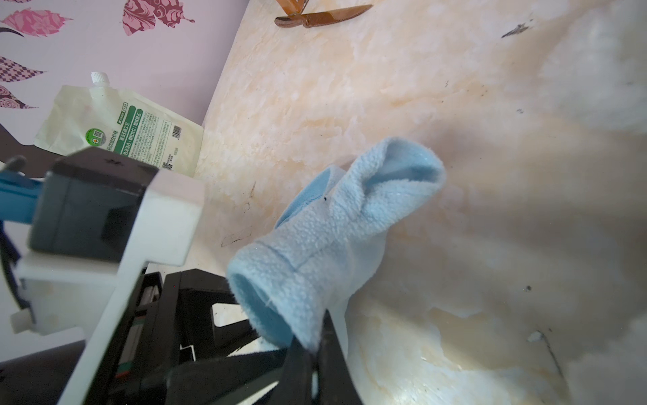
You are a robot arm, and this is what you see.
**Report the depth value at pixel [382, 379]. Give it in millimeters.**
The depth of pixel [382, 379] is 152 mm.

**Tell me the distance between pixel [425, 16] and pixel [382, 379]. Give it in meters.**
The Euclidean distance from pixel [425, 16] to pixel [382, 379] measures 0.281 m.

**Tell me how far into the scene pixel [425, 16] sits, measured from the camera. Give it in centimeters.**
Pixel [425, 16] sits 20.9 cm from the camera.

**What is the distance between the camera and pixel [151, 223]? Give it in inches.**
Pixel [151, 223] lies at roughly 3.1 in from the camera.

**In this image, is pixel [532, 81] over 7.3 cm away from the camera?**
Yes

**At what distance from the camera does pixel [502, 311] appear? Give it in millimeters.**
Along the camera's viewing axis, pixel [502, 311] is 124 mm out.

